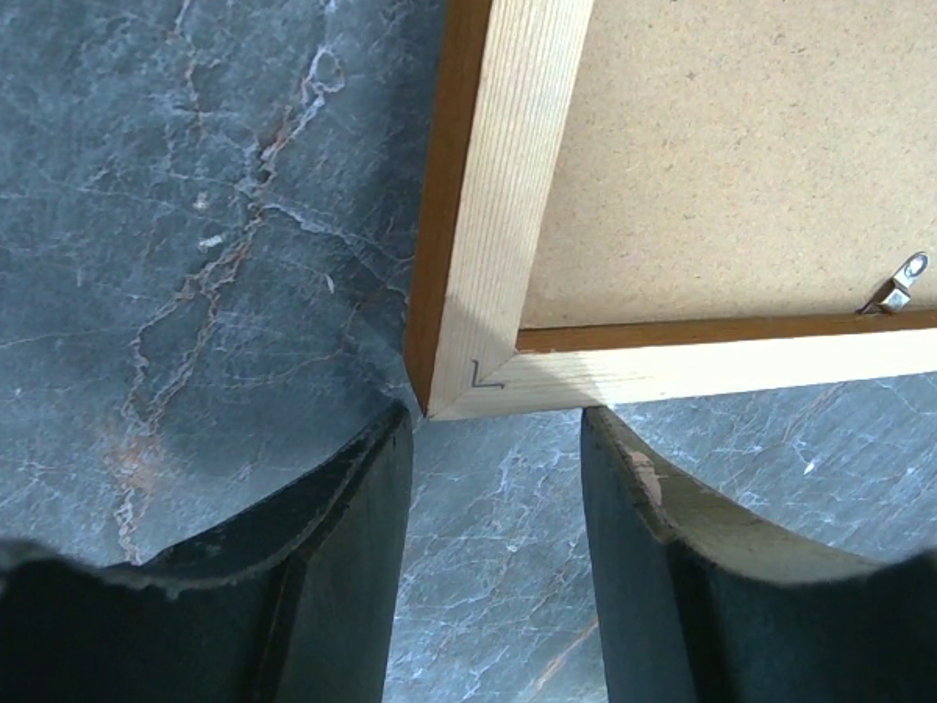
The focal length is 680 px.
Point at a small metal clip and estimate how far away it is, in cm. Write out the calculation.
Pixel: (892, 296)
Edges: (876, 311), (928, 259)
Size in the image = √((928 - 876)² + (311 - 259)²) = 74 px
Actual size ≈ 1.7 cm
Depth = focal length · actual size / size in the image = 680 · 1.7 / 74 = 15.6 cm
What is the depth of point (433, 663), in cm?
21.9
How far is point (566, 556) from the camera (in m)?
0.208
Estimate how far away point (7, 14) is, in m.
0.086
